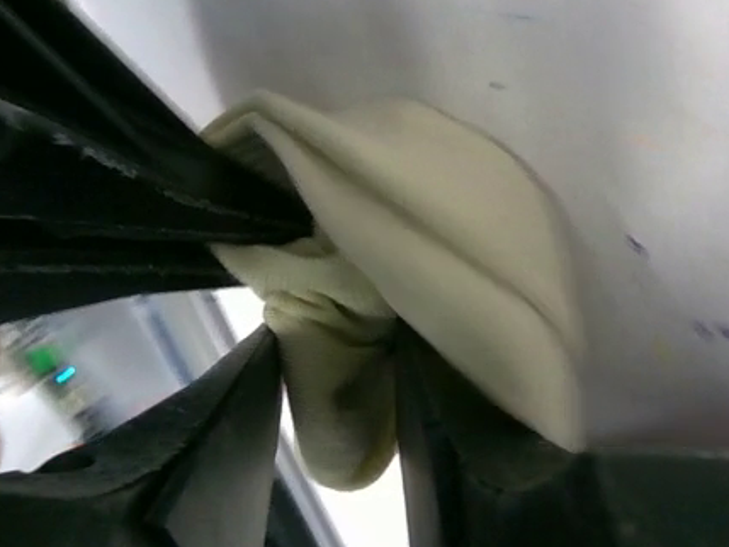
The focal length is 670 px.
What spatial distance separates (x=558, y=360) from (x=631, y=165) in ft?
0.12

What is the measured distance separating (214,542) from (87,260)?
0.05m

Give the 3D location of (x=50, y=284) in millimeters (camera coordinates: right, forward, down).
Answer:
(-50, 106, 2)

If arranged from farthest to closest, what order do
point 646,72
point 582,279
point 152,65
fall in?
point 152,65 → point 582,279 → point 646,72

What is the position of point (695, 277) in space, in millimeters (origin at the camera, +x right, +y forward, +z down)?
(45, 90, 1)

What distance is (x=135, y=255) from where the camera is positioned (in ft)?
0.38

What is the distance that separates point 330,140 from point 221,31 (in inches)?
2.07

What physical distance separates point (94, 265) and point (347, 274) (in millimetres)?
45

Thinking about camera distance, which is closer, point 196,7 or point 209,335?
point 196,7

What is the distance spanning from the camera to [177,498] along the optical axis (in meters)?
0.07

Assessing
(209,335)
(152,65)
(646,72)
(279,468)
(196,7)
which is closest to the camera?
(646,72)

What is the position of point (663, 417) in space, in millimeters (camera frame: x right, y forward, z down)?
(48, 108, 23)

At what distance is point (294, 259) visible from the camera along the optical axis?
0.13 m

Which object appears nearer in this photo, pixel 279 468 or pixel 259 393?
pixel 259 393

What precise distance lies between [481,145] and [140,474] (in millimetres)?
69

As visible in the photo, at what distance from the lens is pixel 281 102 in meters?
0.12

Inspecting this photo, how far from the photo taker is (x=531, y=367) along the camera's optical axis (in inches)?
4.28

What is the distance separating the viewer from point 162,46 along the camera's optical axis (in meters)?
0.17

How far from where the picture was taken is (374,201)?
0.11 m

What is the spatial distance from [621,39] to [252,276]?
80 millimetres

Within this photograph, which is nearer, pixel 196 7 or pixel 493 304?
pixel 493 304

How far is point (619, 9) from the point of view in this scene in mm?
79

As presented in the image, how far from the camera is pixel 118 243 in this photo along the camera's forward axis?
11.2 cm
